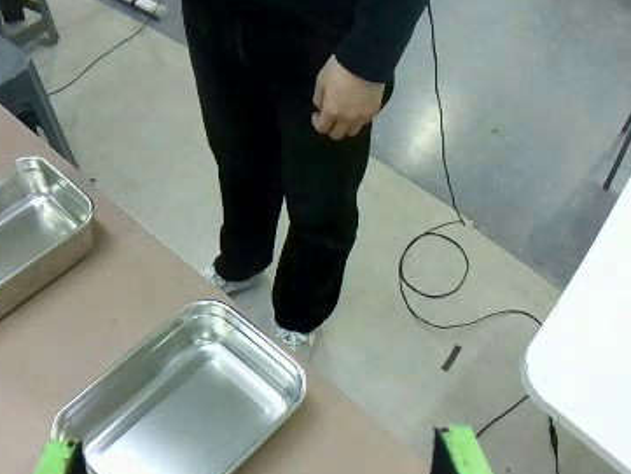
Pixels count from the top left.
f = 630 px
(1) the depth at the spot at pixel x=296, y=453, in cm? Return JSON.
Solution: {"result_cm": 50.2}
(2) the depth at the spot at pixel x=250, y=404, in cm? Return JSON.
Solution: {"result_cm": 52.1}
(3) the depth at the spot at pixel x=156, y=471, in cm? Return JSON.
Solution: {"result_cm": 47.3}
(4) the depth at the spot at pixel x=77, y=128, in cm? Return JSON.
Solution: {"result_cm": 203.0}
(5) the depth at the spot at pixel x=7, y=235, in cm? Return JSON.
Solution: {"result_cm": 60.4}
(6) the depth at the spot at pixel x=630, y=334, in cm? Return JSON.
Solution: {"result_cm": 63.4}
